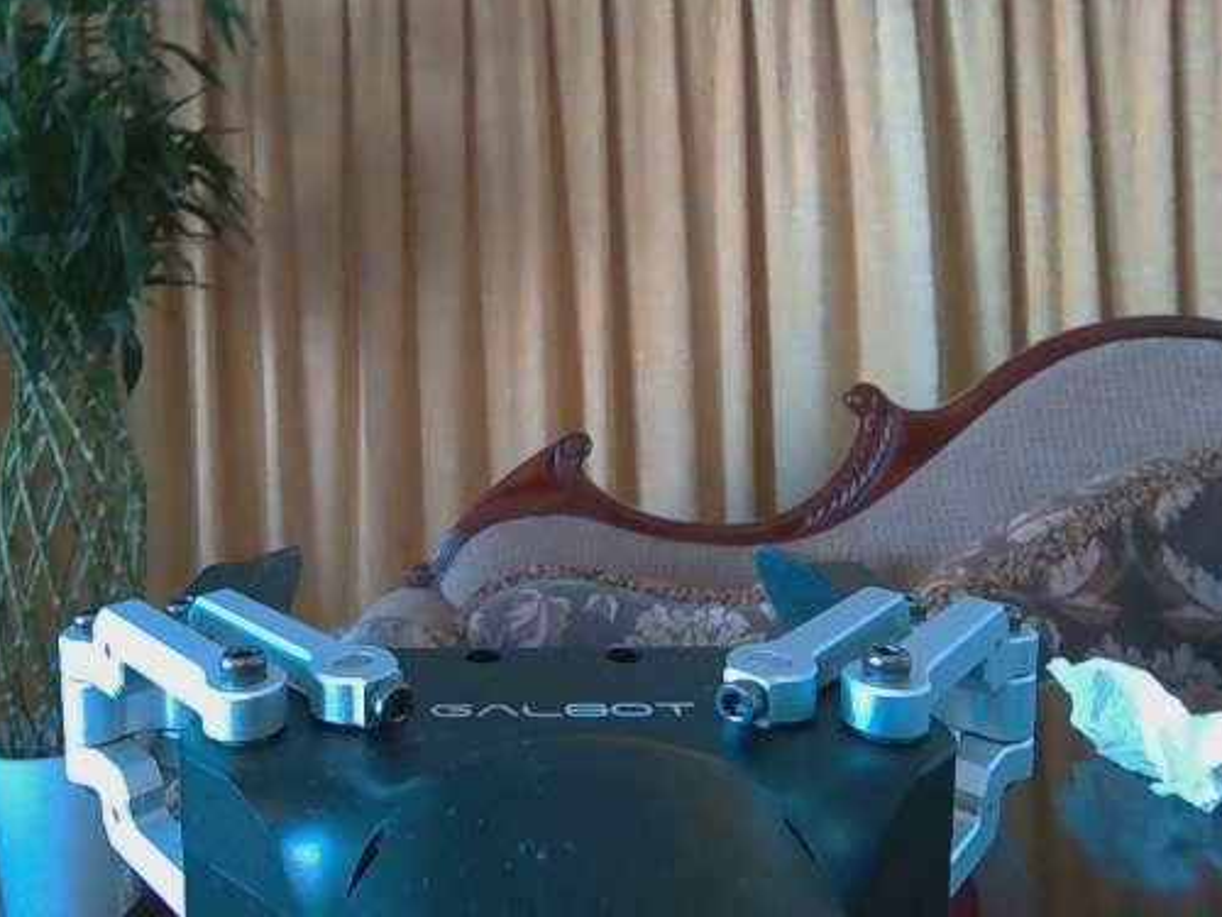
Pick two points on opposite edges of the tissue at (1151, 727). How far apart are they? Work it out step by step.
Actual span ~ 5.2 cm
Endpoints: (1129, 771), (1170, 692)
Span in pixels = sqrt((1170 - 1129)**2 + (771 - 692)**2) = 89 px
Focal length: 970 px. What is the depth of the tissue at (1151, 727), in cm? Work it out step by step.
Distance from the camera = focal length * actual span / span in pixels = 970 * 5.2 / 89 = 56.7 cm
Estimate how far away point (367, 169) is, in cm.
254.2
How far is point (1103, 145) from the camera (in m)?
2.280
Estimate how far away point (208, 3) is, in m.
2.146
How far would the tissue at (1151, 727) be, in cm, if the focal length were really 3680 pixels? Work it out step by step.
Distance from the camera = focal length * actual span / span in pixels = 3680 * 5.2 / 89 = 215.0 cm
